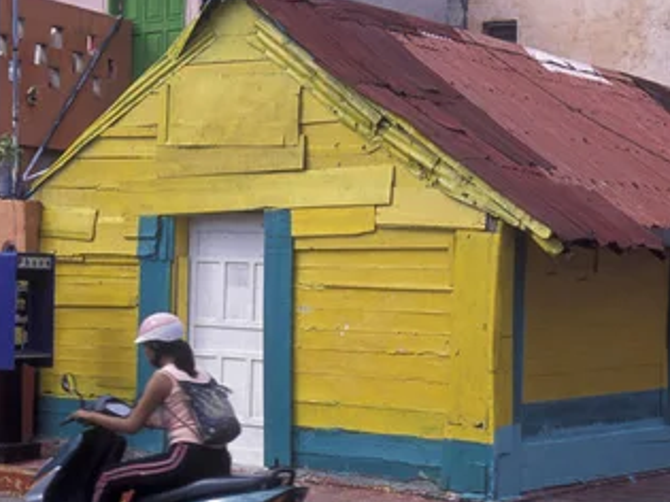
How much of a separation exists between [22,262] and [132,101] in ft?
5.57

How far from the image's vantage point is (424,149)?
422 inches

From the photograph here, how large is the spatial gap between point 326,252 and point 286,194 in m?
0.59

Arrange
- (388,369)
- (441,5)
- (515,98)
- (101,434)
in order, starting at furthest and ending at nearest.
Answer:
1. (441,5)
2. (515,98)
3. (388,369)
4. (101,434)

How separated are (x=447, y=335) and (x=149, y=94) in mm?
3518

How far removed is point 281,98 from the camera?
11.5 metres

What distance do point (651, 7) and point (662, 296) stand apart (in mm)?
7094

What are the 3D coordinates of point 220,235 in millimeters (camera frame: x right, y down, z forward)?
(-972, -135, 12136)

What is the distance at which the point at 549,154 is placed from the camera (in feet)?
38.6

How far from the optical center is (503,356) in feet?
34.4

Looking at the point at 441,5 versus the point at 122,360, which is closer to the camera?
the point at 122,360

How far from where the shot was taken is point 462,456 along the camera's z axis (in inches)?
416

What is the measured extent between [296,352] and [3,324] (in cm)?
262

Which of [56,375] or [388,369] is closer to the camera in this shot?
[388,369]

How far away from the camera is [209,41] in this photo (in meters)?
12.0

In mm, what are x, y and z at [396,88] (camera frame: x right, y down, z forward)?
(484, -1282, 11369)

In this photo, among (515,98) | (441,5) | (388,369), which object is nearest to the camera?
(388,369)

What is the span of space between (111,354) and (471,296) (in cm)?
372

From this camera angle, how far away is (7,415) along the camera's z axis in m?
12.4

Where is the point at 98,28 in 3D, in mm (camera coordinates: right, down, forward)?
(-2530, -2384, 15298)

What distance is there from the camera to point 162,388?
707 centimetres

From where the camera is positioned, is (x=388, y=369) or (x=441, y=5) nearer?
(x=388, y=369)

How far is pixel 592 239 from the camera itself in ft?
33.3
